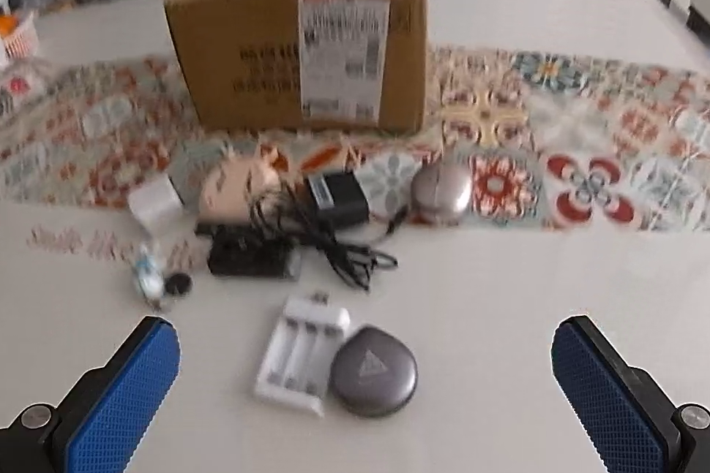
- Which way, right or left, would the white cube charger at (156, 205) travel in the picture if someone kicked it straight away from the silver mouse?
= left
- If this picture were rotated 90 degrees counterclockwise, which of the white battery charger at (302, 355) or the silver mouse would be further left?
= the silver mouse
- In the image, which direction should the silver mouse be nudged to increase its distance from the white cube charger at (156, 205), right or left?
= right
